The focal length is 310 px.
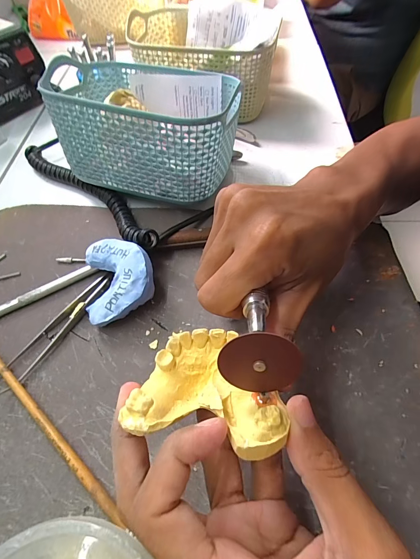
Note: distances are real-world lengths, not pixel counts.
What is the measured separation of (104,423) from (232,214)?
15.7cm

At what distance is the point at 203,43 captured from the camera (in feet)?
1.347

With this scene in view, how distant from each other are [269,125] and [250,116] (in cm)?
2.7

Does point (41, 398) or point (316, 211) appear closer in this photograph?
point (316, 211)

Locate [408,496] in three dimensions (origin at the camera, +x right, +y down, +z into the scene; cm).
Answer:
(11.3, 12.3, 17.8)

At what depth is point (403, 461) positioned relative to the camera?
0.188 meters

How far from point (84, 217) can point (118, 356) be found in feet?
0.502

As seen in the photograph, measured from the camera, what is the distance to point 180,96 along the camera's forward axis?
32.0 centimetres

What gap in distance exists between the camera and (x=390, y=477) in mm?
183

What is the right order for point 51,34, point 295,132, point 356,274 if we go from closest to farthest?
1. point 356,274
2. point 295,132
3. point 51,34

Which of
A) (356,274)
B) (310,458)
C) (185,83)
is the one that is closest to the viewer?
(310,458)

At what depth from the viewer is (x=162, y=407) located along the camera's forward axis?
0.460 feet

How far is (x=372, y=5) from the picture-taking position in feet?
2.436

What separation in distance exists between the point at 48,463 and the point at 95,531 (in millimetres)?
72

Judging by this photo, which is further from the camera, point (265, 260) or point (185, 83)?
point (185, 83)

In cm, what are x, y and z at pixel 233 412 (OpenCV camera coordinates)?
(1.1, 6.0, 14.2)

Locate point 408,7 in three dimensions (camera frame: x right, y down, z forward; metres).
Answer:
(0.488, -0.670, 0.774)

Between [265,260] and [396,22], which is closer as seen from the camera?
[265,260]

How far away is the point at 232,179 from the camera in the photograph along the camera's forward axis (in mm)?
346

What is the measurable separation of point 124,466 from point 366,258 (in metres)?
0.240

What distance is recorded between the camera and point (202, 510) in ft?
0.470

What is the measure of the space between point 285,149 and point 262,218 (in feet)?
0.818

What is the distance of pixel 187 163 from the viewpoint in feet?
0.832
